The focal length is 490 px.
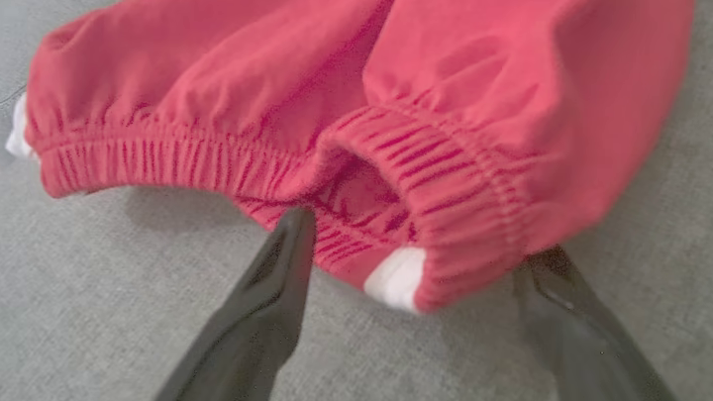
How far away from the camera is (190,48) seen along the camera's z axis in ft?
0.521

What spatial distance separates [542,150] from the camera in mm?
94

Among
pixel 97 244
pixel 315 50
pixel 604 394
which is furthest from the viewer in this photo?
pixel 97 244

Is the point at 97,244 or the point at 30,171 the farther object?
the point at 30,171

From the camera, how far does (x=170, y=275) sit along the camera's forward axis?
6.33 inches

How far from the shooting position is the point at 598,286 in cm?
10.6

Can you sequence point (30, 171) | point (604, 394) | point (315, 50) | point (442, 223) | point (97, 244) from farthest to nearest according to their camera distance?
point (30, 171) → point (97, 244) → point (315, 50) → point (442, 223) → point (604, 394)

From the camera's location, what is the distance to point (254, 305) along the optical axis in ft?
0.267

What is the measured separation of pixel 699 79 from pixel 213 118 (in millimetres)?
135

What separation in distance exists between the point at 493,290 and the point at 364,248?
3.3 cm

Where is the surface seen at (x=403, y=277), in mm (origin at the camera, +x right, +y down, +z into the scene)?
(10, 16, 104)

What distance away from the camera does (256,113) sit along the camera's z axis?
0.463ft

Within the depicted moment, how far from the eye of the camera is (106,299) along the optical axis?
16.8 cm

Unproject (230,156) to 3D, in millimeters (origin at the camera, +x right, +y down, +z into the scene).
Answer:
(-35, -12, 141)

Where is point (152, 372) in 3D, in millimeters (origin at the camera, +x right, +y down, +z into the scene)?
(-57, 48, 143)

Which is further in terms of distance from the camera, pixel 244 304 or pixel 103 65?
pixel 103 65

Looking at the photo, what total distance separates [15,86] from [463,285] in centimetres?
50.8

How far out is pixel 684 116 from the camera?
117 millimetres

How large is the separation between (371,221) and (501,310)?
1.50 inches

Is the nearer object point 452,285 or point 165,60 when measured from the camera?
point 452,285

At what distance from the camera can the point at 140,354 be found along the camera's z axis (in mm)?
149

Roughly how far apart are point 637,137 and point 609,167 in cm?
1.2

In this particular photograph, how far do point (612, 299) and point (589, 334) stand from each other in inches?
1.58
